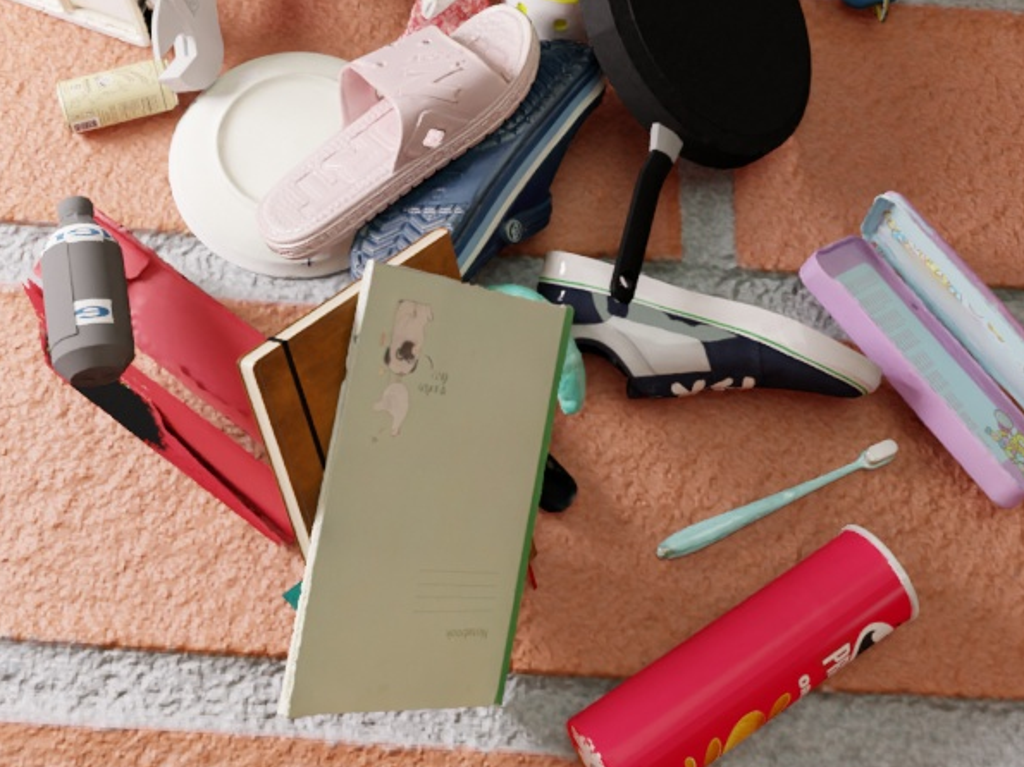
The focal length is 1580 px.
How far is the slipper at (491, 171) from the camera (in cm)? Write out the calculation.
Edge pixels: (579, 42), (355, 274)
Physical span across the view ≈ 22.3 cm
Span in pixels = √((579 - 355)² + (274 - 42)²) = 322 px
Depth = focal length · physical span / span in pixels = 1580 · 22.3 / 322 = 109.4 cm
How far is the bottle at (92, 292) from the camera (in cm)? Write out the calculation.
Edge pixels: (73, 196), (94, 387)
Physical span across the view ≈ 10.9 cm
Span in pixels = √((94 - 73)² + (387 - 196)²) = 192 px
Depth = focal length · physical span / span in pixels = 1580 · 10.9 / 192 = 89.7 cm
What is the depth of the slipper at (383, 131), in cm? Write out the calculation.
Edge pixels: (258, 222), (529, 19)
Physical span across the view ≈ 22.7 cm
Span in pixels = √((529 - 258)² + (222 - 19)²) = 339 px
Depth = focal length · physical span / span in pixels = 1580 · 22.7 / 339 = 105.8 cm
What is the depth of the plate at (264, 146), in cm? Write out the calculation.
Edge pixels: (278, 52), (278, 278)
Physical span across the view ≈ 16.1 cm
Span in pixels = 278 - 52 = 226 px
Depth = focal length · physical span / span in pixels = 1580 · 16.1 / 226 = 112.6 cm
